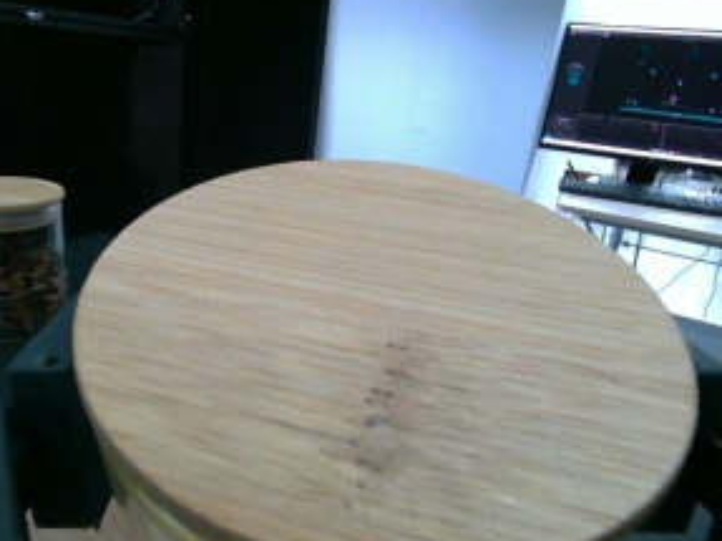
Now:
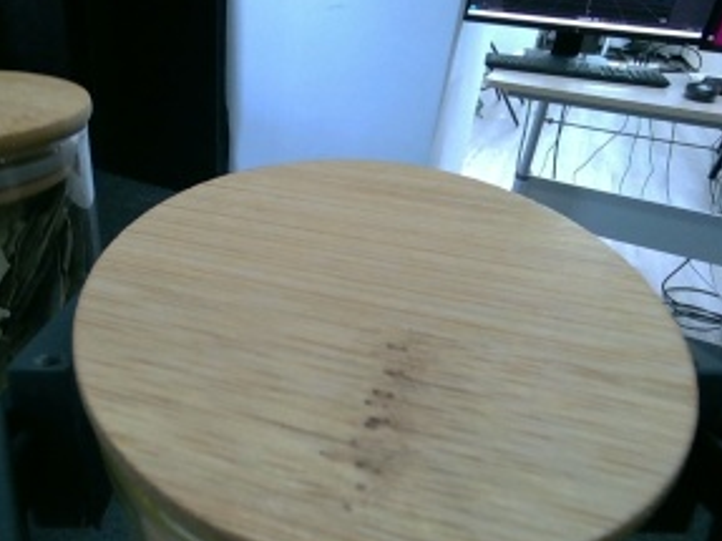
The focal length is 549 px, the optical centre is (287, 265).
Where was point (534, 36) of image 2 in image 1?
[608, 165]
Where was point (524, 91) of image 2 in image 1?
[595, 217]
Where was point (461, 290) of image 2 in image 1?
moved
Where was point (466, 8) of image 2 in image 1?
[541, 136]
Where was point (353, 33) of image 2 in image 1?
[432, 155]
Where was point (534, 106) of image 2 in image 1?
[609, 230]
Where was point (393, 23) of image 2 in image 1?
[470, 148]
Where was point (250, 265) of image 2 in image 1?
moved
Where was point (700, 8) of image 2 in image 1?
out of view
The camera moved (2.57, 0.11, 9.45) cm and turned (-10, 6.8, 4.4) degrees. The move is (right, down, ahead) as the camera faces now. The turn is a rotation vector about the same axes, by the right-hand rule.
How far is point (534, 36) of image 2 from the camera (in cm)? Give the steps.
In image 1: (608, 165)
Lens distortion: small
With the camera's turn undone = (608, 165) rotated by (10, -6.8, -4.4) degrees = (527, 49)
Parallax in y = 49 − 36 = 13 px
Pixels from centre = 49 − 265 = -216 px
Depth = (focal length × move down − pixels from centre × move ahead) ÷ parallax = (549 × 0.11 − (-216) × 9.45) ÷ 13 = (60.39 − (-2041.2)) ÷ 13 = 2101.59 ÷ 13 = 161.7 cm
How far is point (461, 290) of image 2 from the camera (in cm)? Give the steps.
In image 1: it moved, so can't triangulate
Estimated depth ≈ 7.7 cm
